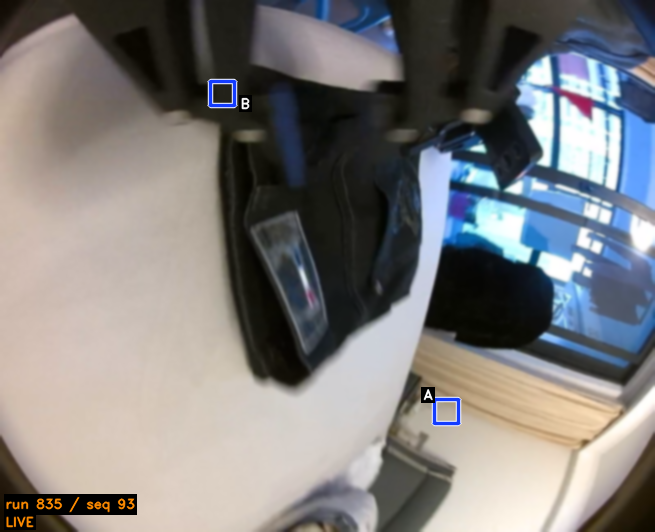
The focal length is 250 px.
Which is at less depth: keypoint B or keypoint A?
Keypoint B

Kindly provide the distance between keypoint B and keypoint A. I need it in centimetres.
~253.3 cm

